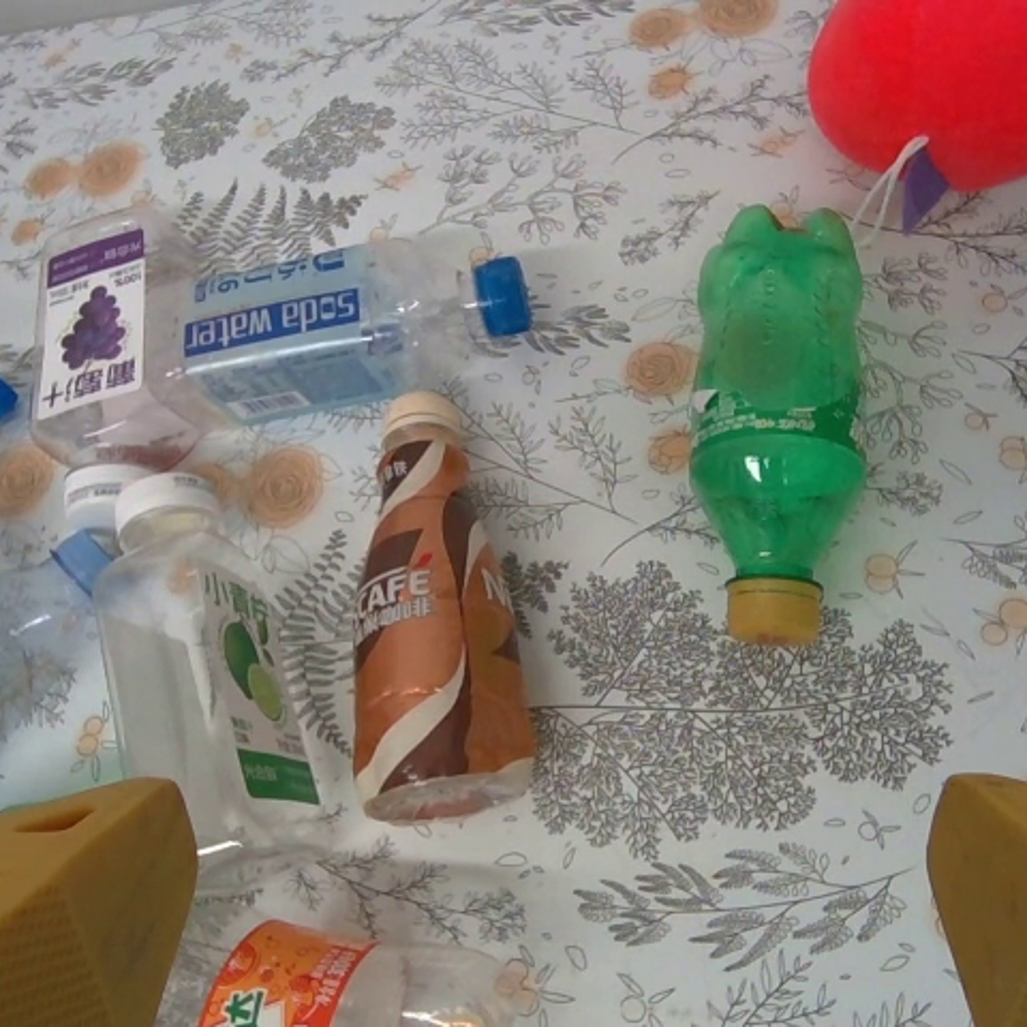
Query: How far off is the green bottle at pixel (777, 407) from whoever took this picture (centimeters)? Just the number.
Result: 27.8
Query: How broad is the green bottle at pixel (777, 407) (centimeters)? Just the number.
Result: 5.2
Query: The length of the brown coffee bottle at pixel (437, 642) is what (centimeters)? Just the number.
Result: 16.3
Query: The brown coffee bottle at pixel (437, 642) — how wide is it in reality (centimeters)? Just the number.
Result: 5.4
Query: How far are the green bottle at pixel (777, 407) and the red plush toy at pixel (993, 75) from each other (centimeters)? Just the number.
Result: 14.0
